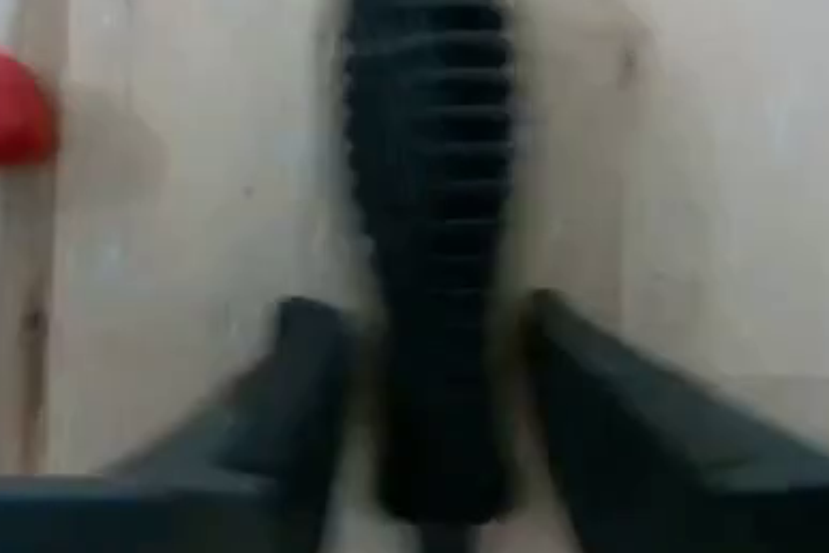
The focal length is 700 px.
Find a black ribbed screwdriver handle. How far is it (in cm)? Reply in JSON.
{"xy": [431, 185], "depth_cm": 8.5}
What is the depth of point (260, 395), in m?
0.07
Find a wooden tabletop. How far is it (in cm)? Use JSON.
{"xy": [808, 142], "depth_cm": 10.2}
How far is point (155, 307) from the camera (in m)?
0.10
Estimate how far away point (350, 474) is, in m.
0.10
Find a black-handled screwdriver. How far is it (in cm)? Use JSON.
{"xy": [429, 142], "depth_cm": 8.5}
